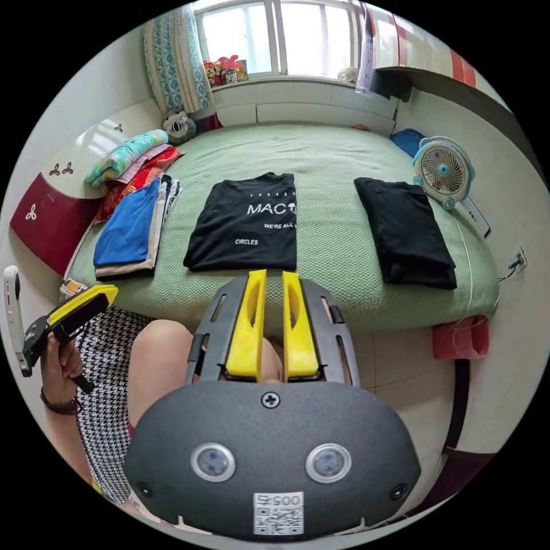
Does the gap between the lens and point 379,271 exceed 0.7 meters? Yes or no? no
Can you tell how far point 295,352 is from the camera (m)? roughly 0.066 meters
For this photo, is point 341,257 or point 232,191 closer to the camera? point 341,257
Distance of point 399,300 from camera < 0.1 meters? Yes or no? no
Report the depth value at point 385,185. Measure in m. roughly 0.365 meters
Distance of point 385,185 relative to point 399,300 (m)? roughly 0.335 meters
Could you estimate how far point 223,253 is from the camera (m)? roughly 0.360 meters
